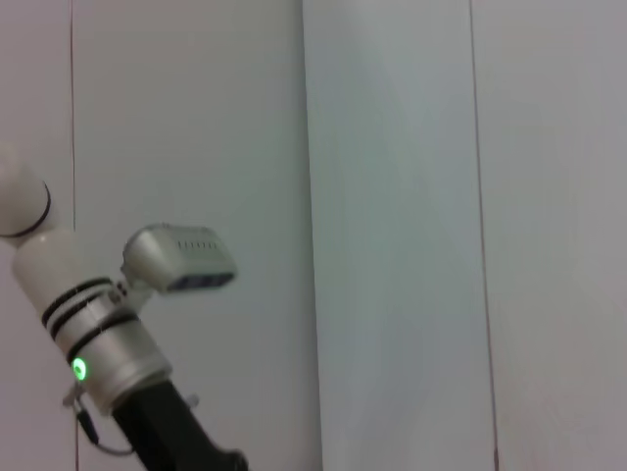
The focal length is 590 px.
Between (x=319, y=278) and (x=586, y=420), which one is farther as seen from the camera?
(x=319, y=278)

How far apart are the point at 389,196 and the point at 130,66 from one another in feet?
1.371

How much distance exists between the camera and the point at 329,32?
918mm

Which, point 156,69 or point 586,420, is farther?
point 156,69

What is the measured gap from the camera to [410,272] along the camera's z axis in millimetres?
772

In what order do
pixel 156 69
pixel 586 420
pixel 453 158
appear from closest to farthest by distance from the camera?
1. pixel 586 420
2. pixel 453 158
3. pixel 156 69

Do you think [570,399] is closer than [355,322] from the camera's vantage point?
Yes

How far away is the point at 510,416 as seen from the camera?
2.052 feet

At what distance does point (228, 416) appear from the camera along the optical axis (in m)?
0.918

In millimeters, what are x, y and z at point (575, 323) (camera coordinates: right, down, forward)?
(235, 79, 551)

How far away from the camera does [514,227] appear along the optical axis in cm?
61.3

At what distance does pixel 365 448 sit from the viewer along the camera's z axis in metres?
0.884

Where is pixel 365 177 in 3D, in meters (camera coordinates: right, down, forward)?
(0.065, -0.087, 0.851)

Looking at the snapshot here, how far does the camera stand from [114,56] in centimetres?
85.2

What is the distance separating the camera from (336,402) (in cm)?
95.7

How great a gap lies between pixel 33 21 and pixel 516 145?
64.9 centimetres

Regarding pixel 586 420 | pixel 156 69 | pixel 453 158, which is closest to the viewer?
pixel 586 420

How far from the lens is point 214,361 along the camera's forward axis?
90.9 cm

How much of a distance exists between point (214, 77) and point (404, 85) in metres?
0.319

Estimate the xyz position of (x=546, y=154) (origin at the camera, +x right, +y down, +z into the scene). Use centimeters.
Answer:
(21.7, -8.0, 57.3)

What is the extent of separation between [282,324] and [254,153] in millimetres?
280

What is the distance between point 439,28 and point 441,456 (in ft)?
1.680

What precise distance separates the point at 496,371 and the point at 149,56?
0.644 m
